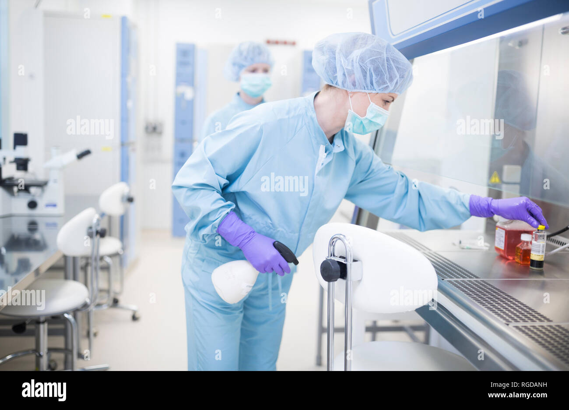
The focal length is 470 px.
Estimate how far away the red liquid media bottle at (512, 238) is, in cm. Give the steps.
Edge pixels: (518, 220), (509, 260)
Physical size ≈ 15.1 cm
Size in pixels = √((518 − 509)² + (260 − 220)²) = 41 px
Depth = focal length × physical size / size in pixels = 470 × 15.1 / 41 = 173.1 cm
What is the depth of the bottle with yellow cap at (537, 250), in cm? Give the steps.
Edge pixels: (540, 224), (536, 270)
Physical size ≈ 15.6 cm
Size in pixels = √((540 − 536)² + (270 − 224)²) = 46 px
Depth = focal length × physical size / size in pixels = 470 × 15.6 / 46 = 159.4 cm
